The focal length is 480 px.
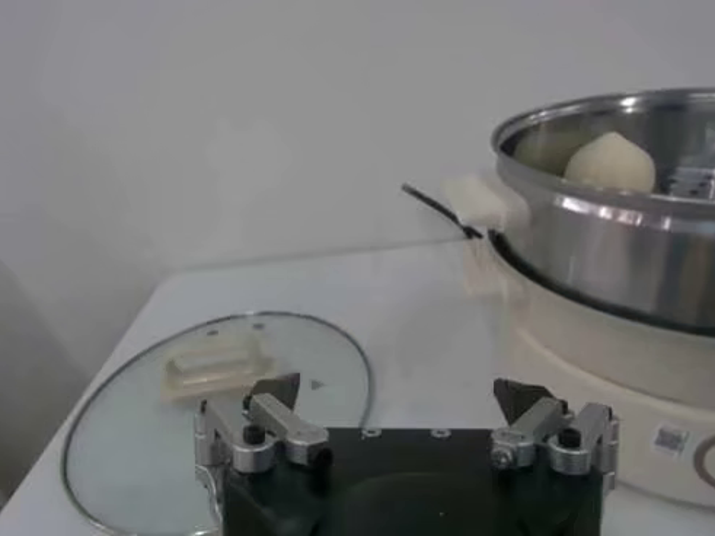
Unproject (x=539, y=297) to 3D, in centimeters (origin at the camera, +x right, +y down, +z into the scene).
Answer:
(11.6, 1.9, 30.2)

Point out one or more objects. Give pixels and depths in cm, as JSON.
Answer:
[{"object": "steamer", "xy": [676, 219], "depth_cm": 22.4}]

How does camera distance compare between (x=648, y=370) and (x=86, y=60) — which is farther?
(x=86, y=60)

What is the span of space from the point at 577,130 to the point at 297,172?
0.34 m

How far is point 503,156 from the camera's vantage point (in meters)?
0.31

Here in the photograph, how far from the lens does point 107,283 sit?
68.4cm

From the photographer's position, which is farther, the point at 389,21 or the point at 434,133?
the point at 434,133

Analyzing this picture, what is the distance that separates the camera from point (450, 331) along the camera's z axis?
0.49m

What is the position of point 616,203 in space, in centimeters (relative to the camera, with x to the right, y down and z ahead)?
(13.3, -3.3, 24.1)

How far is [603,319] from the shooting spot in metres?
0.27

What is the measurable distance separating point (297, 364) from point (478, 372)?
172 millimetres

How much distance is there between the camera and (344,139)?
23.49 inches

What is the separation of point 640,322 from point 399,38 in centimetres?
42.5

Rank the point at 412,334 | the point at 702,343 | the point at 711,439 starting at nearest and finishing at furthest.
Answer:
the point at 702,343 → the point at 711,439 → the point at 412,334

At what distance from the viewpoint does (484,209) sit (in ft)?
0.99

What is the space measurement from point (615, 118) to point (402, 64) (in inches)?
9.72

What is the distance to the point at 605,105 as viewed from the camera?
0.42 meters

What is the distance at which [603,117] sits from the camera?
42.2cm
